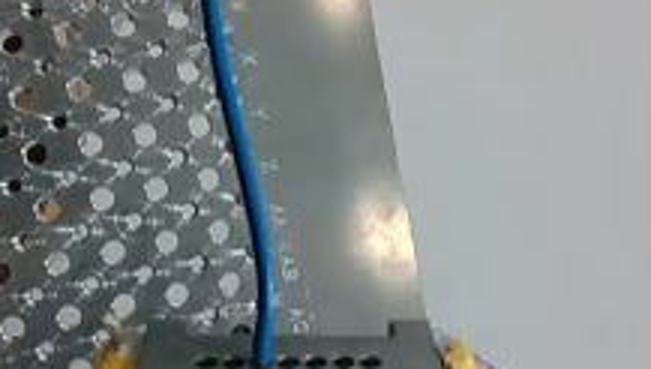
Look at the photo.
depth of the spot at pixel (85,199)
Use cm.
32.1 cm
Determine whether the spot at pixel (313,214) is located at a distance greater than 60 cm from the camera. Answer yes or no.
No
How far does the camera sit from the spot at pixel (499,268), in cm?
38.7 cm
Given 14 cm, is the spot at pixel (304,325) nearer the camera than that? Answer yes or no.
No
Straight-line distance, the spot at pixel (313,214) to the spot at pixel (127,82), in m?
0.084 m
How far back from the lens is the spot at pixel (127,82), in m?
0.327 m
